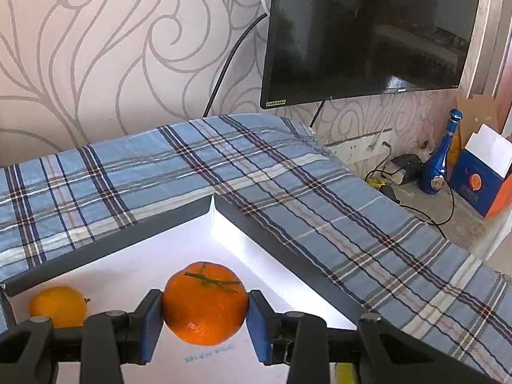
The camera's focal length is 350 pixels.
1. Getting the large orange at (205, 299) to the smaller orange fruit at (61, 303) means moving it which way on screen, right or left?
Left.
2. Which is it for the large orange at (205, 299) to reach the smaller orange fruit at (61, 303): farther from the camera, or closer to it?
Farther.
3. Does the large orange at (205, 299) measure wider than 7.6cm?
No.
